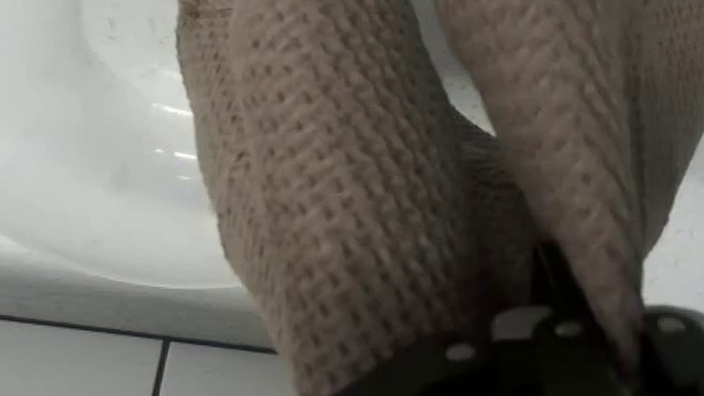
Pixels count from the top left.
(1) Of point x=165, y=358 and point x=174, y=118, which lies nearer to the camera?
Solution: Point x=174, y=118.
(2) Estimate the distance between the camera and point x=388, y=193. Report lengths in cm.
Solution: 14.0cm.
(3) Estimate depth: point x=127, y=135. Report lengths in cm.
Solution: 43.3cm.
(4) From where the camera sits, does point x=150, y=245 lie nearer than point x=19, y=299? (Y/N)
Solution: Y.
(5) Guess how far point x=324, y=240 is from the lens. Report lengths in cm.
Solution: 14.1cm.
